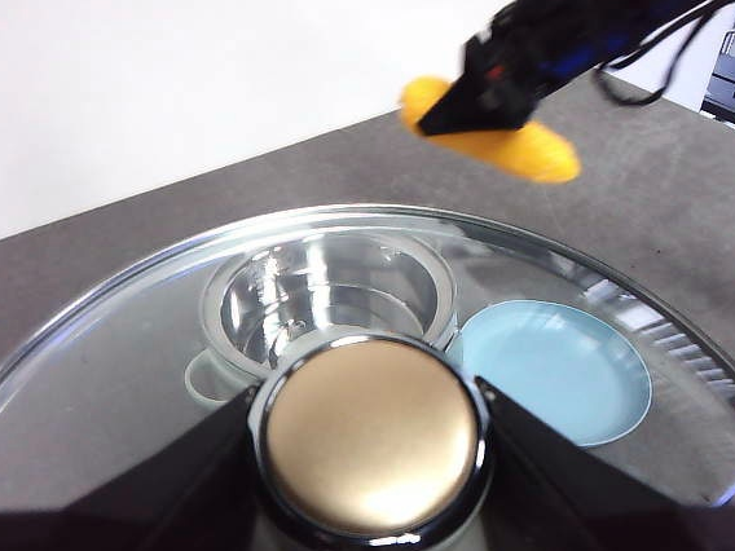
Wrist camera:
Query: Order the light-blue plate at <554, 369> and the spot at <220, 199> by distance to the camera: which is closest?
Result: light-blue plate at <554, 369>
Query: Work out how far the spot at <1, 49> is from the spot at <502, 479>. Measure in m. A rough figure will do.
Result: 0.81
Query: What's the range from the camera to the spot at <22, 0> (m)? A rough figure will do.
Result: 0.68
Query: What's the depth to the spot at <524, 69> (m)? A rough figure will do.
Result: 0.39
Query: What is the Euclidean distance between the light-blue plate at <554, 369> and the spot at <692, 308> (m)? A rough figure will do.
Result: 0.20
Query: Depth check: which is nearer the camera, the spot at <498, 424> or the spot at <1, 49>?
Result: spot at <498, 424>
